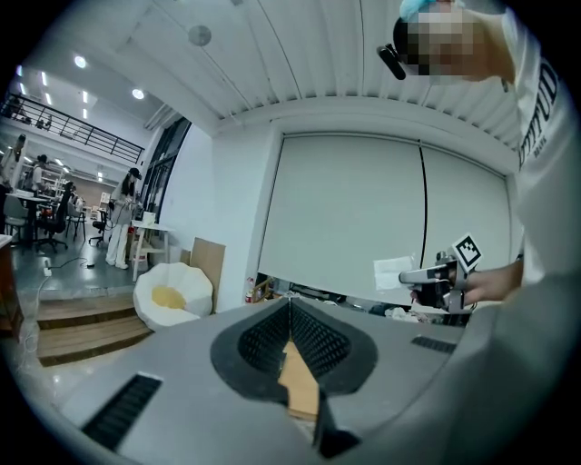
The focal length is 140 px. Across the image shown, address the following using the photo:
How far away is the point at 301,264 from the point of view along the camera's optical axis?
1468 millimetres

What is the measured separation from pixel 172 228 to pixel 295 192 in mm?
2230

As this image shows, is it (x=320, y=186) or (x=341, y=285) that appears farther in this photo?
(x=320, y=186)

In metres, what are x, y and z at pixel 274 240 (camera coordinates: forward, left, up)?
(1.584, 0.206, -0.088)

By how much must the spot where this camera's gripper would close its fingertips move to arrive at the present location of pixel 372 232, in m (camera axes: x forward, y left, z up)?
(1.171, -0.813, 0.060)

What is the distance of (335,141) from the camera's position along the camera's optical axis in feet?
4.794

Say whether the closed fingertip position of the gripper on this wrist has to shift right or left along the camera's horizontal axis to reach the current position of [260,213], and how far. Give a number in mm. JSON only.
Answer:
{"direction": "left", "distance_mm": 366}

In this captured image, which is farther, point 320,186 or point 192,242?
point 192,242

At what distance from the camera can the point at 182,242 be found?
1.820m

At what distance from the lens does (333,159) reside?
1453 mm

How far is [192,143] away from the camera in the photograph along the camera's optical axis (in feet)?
6.787

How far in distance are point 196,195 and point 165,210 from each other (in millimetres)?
1063

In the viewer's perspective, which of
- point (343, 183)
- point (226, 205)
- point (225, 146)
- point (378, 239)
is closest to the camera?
point (378, 239)

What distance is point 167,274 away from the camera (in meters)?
1.286

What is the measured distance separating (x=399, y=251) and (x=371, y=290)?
49.5cm

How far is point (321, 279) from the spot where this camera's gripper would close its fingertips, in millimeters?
1392

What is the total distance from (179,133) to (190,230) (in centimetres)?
371.2

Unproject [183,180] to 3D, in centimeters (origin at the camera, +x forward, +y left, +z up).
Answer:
(199.6, 195.0, 94.5)

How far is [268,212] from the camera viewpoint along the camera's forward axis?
1.639m

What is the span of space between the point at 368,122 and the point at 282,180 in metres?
1.241

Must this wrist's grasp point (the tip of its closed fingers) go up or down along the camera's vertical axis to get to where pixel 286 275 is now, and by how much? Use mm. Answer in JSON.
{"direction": "down", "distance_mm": 435}

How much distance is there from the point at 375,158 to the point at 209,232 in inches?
88.27

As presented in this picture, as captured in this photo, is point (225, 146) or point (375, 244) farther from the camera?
point (225, 146)

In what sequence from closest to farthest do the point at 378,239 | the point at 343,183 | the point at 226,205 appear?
the point at 378,239, the point at 343,183, the point at 226,205

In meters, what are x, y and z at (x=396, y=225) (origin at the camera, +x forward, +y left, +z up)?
(1.211, -1.070, 0.072)

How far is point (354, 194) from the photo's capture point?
136.1 cm

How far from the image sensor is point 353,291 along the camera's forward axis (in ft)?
4.227
